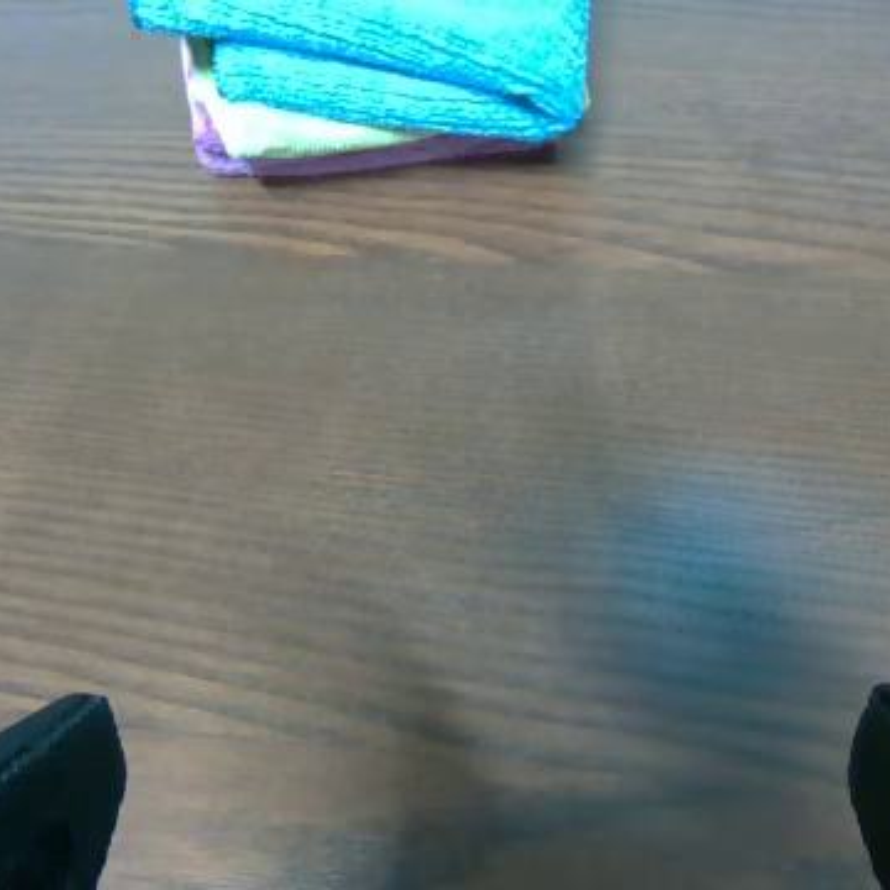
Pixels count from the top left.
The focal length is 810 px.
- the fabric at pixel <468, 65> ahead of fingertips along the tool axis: 23.6 centimetres
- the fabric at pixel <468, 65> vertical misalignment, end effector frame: 6.9 centimetres up
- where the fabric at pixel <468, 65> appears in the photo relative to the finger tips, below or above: above
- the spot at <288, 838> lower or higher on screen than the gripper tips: lower
